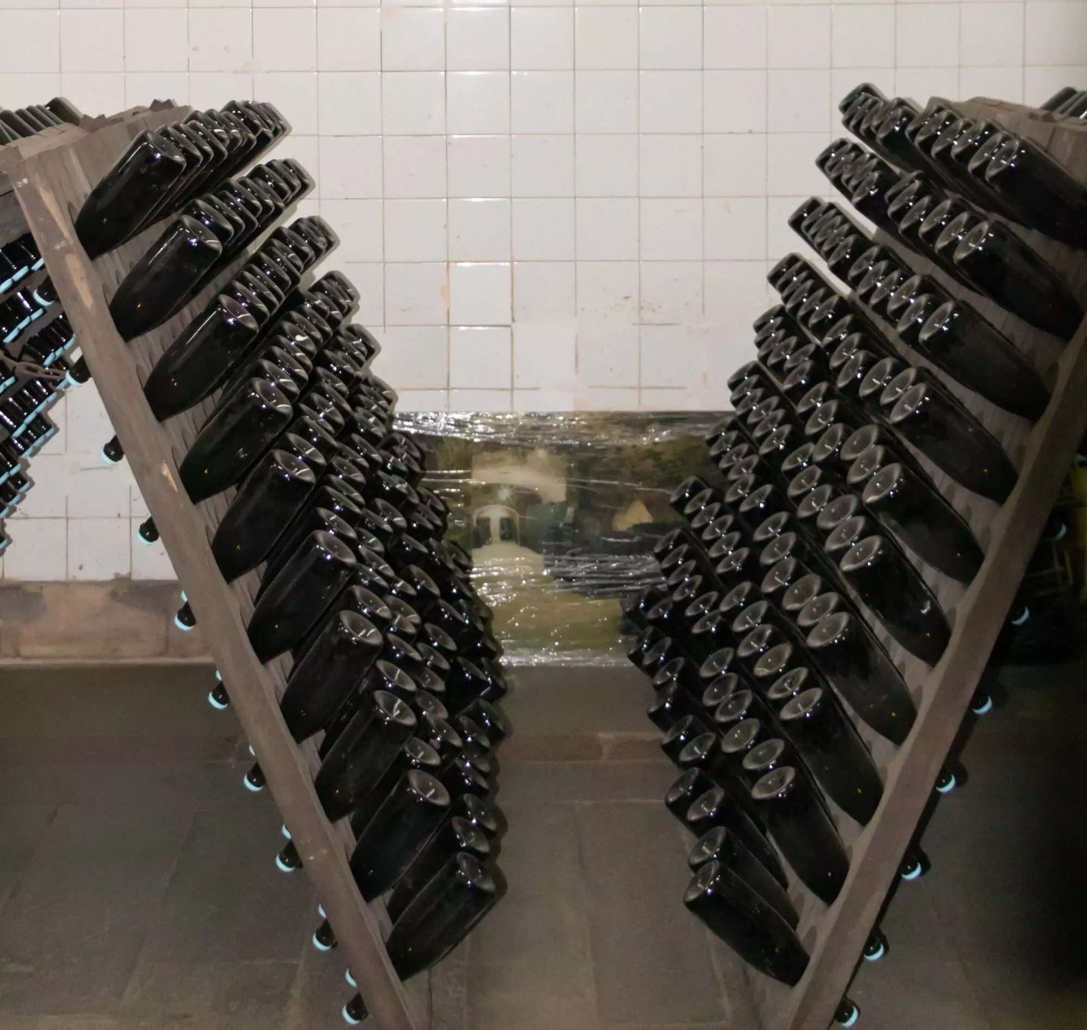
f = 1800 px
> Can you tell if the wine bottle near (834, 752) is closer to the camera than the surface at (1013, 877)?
Yes
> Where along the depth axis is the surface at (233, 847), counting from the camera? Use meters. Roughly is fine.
I'd say 3.7 m.
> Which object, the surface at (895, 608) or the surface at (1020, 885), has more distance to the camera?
It's the surface at (1020, 885).
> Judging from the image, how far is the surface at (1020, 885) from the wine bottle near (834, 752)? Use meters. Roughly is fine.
I get 1.0 m.
